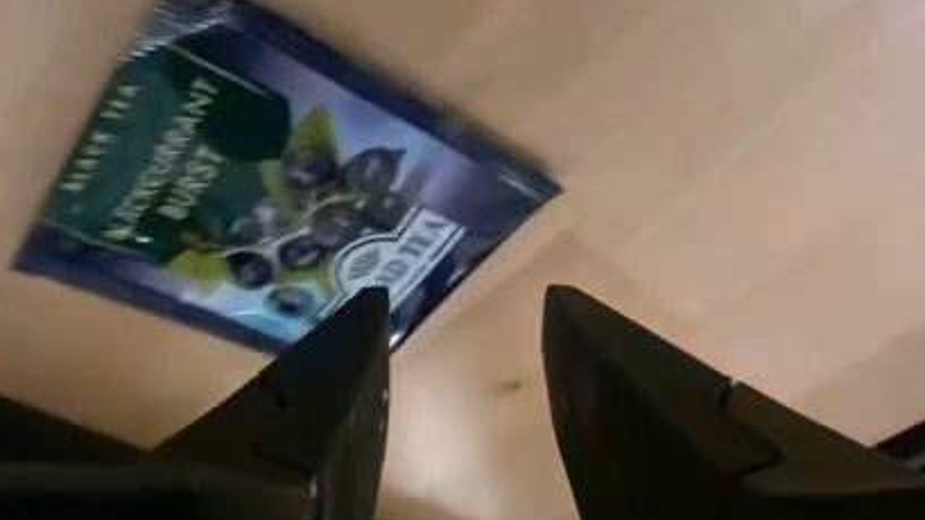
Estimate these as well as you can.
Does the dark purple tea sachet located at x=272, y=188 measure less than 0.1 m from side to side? Yes.
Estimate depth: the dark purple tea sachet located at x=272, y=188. About 12.8 cm.
